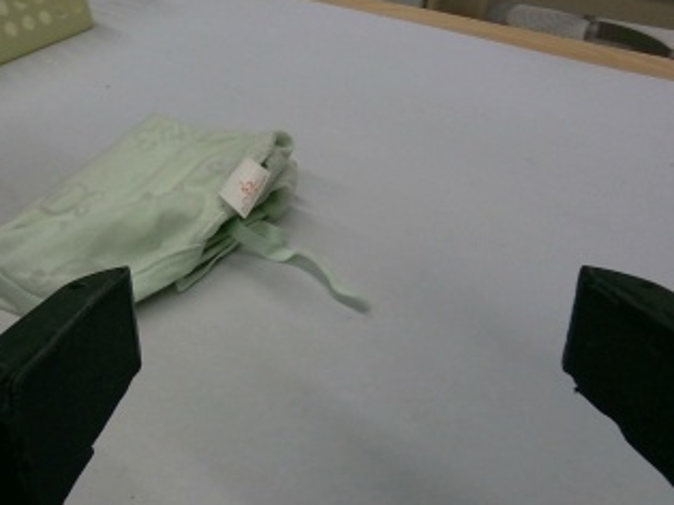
Question: Can the camera see the cloth right now? (yes/no)
Answer: Yes.

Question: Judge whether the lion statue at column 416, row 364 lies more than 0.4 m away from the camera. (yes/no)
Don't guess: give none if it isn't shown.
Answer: none

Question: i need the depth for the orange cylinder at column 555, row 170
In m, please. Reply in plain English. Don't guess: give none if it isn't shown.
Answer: none

